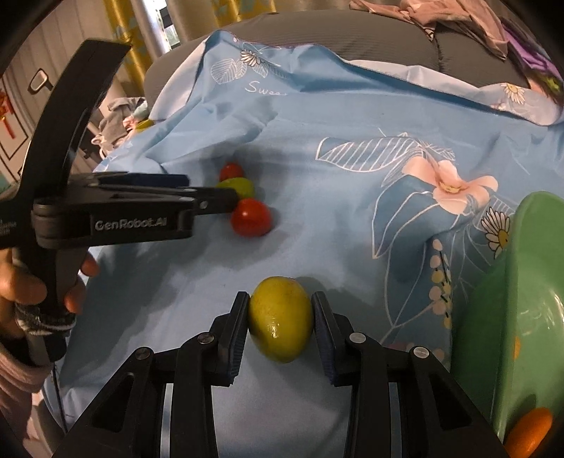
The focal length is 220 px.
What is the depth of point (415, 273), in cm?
11.4
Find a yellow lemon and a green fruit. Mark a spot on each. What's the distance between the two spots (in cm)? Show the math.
Yellow lemon: pixel (280, 319), depth ≈ 9.7 cm
Green fruit: pixel (240, 186), depth ≈ 17.6 cm
Gap across the image ≈ 8.9 cm
Depth gap = 17.6 − 9.7 = 7.9 cm
Distance = √(gap across the image² + depth gap²) = √(8.9² + 7.9²) = 11.9 cm
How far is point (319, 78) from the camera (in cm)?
32.4
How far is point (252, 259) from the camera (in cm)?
16.3
